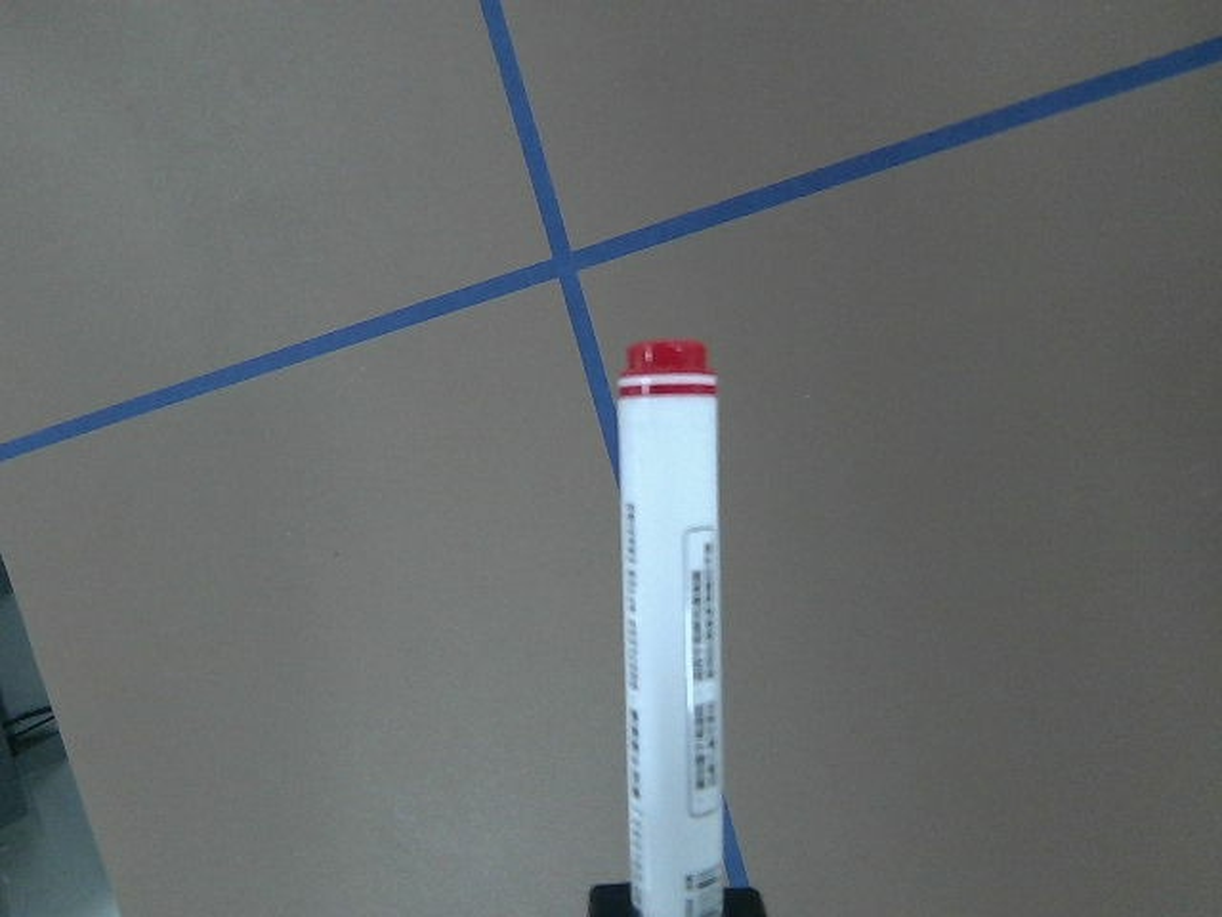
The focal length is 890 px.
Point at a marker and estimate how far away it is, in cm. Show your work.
Position in the image: (669, 386)
Endpoints: (625, 629), (719, 628)
Apparent size = sqrt((719 - 625)^2 + (629 - 628)^2) = 94 px
Actual size ≈ 1.3 cm
Depth = focal length * actual size / apparent size = 890 * 1.3 / 94 = 12.3 cm
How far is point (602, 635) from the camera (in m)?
0.468
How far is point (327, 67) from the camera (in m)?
0.457
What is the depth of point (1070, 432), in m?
0.407
